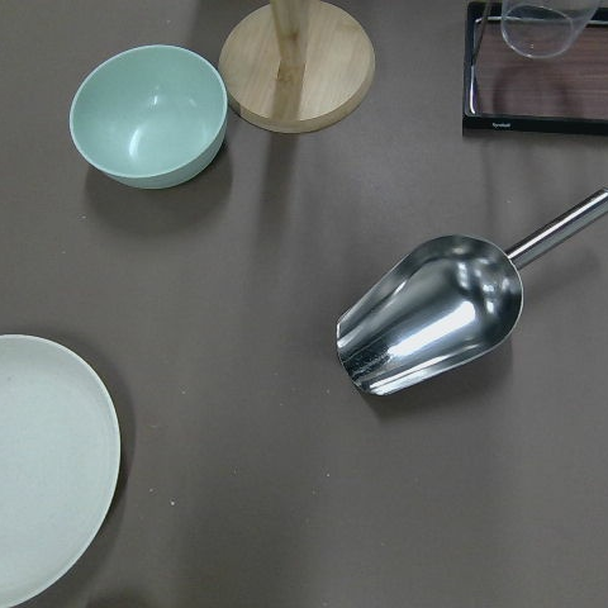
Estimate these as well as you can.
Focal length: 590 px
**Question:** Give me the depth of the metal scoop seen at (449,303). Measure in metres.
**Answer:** 0.448 metres

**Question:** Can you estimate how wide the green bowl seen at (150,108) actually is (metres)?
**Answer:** 0.131 metres

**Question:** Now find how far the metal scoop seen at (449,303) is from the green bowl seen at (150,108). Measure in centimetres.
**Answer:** 32.7 centimetres

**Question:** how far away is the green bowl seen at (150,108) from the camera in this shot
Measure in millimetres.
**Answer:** 541 millimetres

